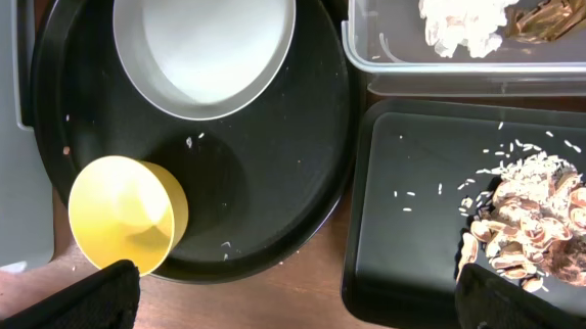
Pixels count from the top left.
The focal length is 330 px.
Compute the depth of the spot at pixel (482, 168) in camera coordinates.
Approximately 27.9 centimetres

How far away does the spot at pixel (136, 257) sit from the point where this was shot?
Approximately 34.7 centimetres

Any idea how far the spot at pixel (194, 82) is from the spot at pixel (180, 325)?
Approximately 27.1 centimetres

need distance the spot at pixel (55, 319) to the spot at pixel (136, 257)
Approximately 31.3 centimetres

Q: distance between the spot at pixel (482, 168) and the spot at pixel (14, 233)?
Approximately 47.9 centimetres

